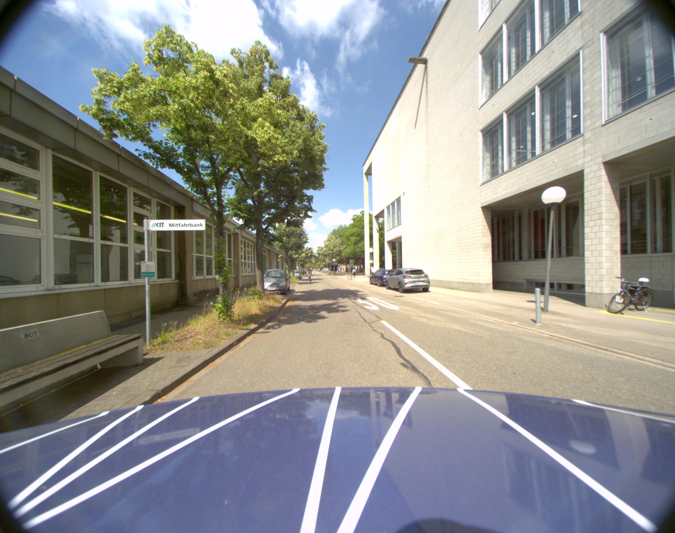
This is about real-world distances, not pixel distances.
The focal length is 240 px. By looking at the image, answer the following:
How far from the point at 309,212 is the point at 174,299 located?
6681 mm

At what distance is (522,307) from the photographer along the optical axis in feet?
30.8

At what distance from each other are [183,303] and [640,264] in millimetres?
17574

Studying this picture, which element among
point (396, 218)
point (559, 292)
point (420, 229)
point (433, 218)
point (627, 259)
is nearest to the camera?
point (627, 259)

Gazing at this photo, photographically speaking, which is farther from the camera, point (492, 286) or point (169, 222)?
point (492, 286)

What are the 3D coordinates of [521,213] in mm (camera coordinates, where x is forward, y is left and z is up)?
(13543, -10431, 3160)

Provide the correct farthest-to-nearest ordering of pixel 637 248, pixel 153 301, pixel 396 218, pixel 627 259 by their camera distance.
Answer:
pixel 396 218 > pixel 637 248 > pixel 627 259 > pixel 153 301

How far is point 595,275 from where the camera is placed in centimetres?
775

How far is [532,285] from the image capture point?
13149mm

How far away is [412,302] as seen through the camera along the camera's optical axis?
12.2 meters

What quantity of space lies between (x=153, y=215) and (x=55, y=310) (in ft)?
14.9

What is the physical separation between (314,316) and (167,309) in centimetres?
593

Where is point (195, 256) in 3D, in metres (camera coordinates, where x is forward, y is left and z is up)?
(12.03, 7.26, 0.66)

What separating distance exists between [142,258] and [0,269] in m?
6.04

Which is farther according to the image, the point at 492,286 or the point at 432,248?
the point at 432,248

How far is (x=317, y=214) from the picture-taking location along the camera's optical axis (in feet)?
36.1

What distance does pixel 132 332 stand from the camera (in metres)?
6.34

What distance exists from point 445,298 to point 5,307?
14824 mm

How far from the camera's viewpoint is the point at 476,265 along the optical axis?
1334 cm

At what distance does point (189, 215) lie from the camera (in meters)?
10.4

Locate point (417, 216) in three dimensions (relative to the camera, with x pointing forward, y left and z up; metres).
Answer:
(20.55, -6.86, 4.59)

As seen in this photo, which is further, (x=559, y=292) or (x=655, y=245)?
(x=559, y=292)

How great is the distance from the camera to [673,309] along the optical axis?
7848mm
